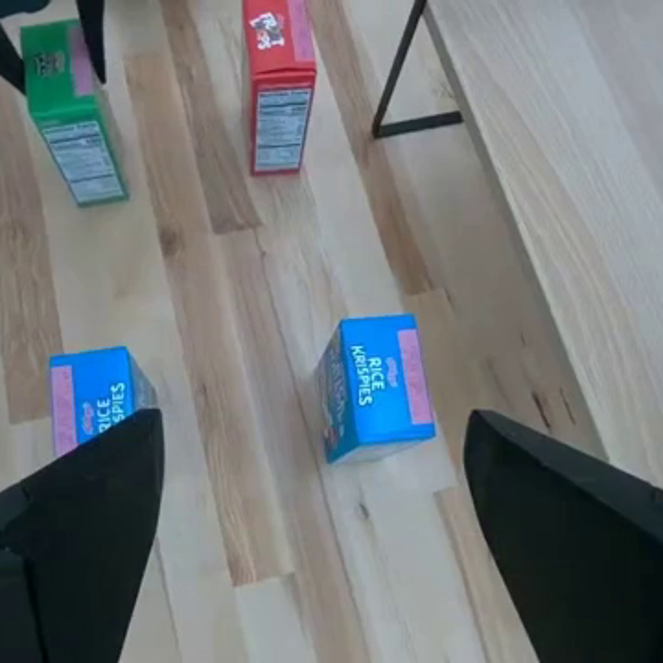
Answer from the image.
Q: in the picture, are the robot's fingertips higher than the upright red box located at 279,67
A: No
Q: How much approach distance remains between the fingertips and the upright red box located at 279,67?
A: Approx. 0.328 meters
